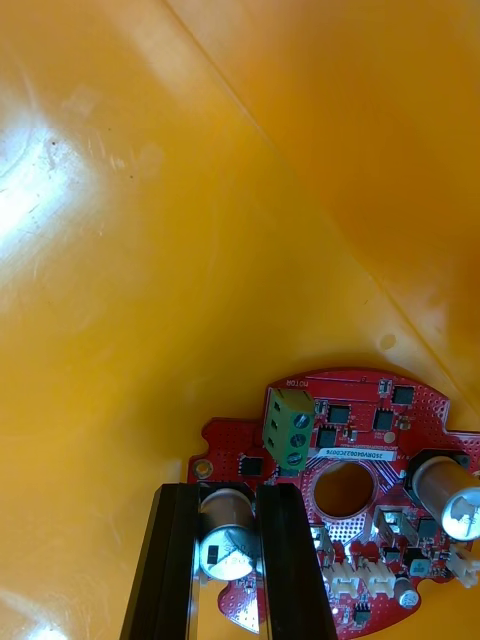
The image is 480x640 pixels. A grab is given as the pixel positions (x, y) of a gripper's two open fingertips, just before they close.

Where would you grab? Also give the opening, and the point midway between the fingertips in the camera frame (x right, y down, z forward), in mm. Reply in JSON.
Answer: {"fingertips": [[225, 410], [342, 428]], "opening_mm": 33, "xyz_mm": [14, 29, 104]}

